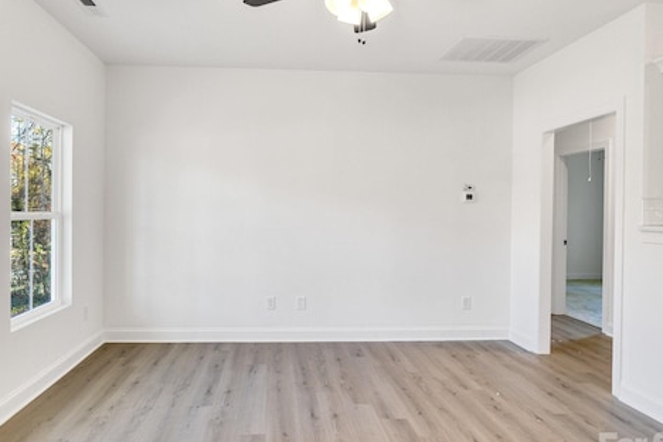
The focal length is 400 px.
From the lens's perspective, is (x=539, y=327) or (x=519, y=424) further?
(x=539, y=327)

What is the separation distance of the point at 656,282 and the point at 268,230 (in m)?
3.03

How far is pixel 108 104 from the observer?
3.77 meters

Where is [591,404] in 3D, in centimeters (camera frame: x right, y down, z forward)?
(178, 127, 299)

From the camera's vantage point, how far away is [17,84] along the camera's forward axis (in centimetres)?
240

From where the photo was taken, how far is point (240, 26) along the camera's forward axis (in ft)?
9.82

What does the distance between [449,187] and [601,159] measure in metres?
5.77

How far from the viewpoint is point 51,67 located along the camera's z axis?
2.81m

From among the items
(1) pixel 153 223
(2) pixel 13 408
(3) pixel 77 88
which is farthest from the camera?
(1) pixel 153 223

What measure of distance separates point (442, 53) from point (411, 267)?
2078mm

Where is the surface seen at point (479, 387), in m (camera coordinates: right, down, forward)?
(1.10, 1.26, 3.17)

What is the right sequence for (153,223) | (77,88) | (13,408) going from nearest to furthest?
(13,408) < (77,88) < (153,223)

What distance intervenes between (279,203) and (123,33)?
6.66ft

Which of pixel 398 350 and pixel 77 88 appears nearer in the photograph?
pixel 77 88

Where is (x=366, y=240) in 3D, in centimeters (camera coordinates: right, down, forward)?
(34, 20, 417)

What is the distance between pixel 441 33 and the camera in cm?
325

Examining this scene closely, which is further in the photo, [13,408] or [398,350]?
[398,350]

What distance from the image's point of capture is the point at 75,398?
8.67 ft

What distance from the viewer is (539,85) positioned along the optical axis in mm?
3990

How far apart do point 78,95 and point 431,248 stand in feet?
12.0

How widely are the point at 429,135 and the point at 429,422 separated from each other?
276 cm

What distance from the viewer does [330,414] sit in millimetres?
2620

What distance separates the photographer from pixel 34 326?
105 inches
